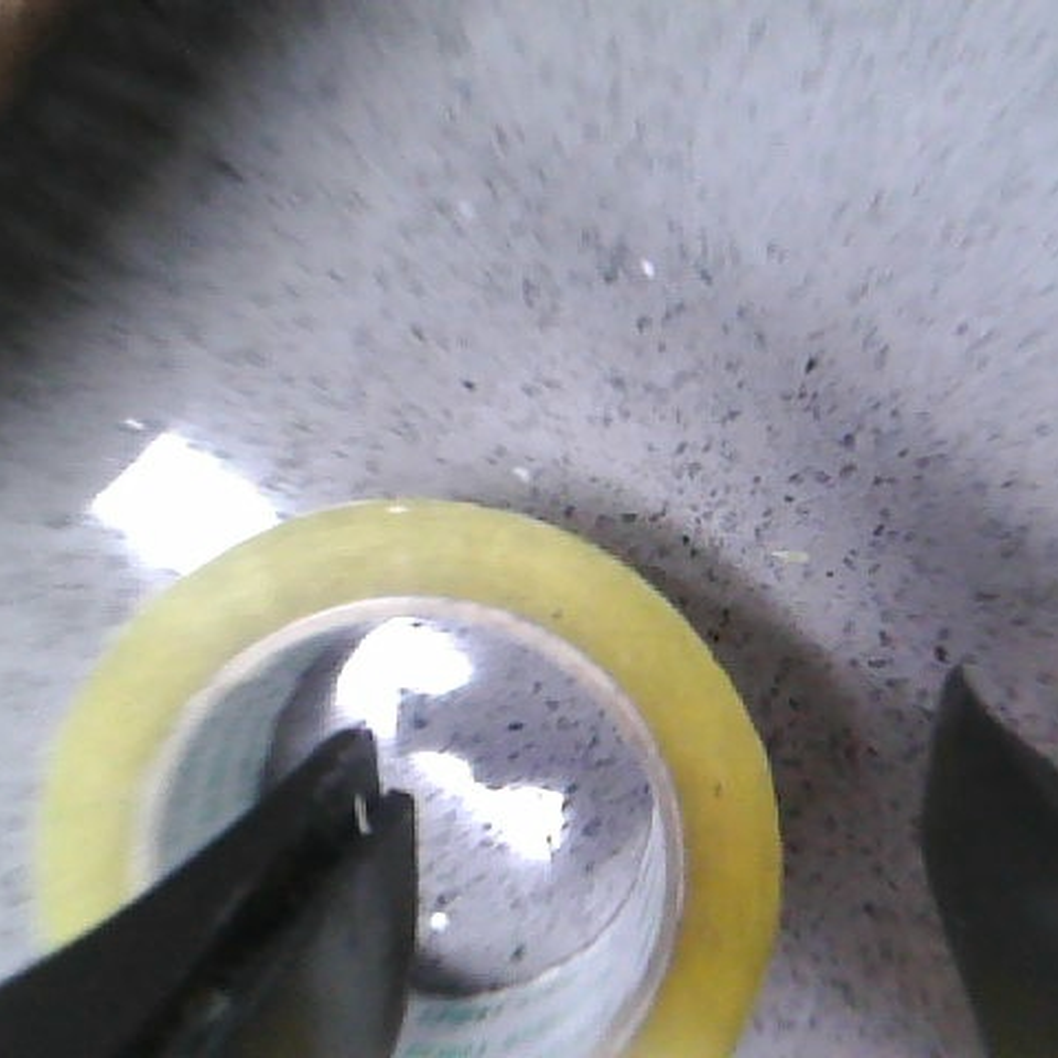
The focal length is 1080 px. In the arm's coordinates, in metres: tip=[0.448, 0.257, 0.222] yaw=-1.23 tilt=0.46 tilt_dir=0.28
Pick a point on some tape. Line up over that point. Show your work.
Tape: at (430, 549)
Spot straight below the gripper: (657, 748)
Gap right in the picture ≈ -0.034 m
Gap up in the picture ≈ 0.030 m
Picture right, in the arm's axes = (cos(yaw), sin(yaw)) = (cos(-1.23), sin(-1.23)) = (0.334, -0.942)
Picture up, in the arm's axes = (-sin(yaw), cos(yaw)) = (0.942, 0.334)
Move = gap right * picture right + gap up * picture up = -0.034 * (0.334, -0.942) + 0.030 * (0.942, 0.334) = (0.017, 0.042) m
Target = tip + move = (0.448, 0.257) + (0.017, 0.042) = (0.465, 0.299) m
Length of the move = sqrt(0.017^2 + 0.042^2) = 0.045 m
Lined up to begin with (within 0.02 m)? 0.045 >= 0.02, so no
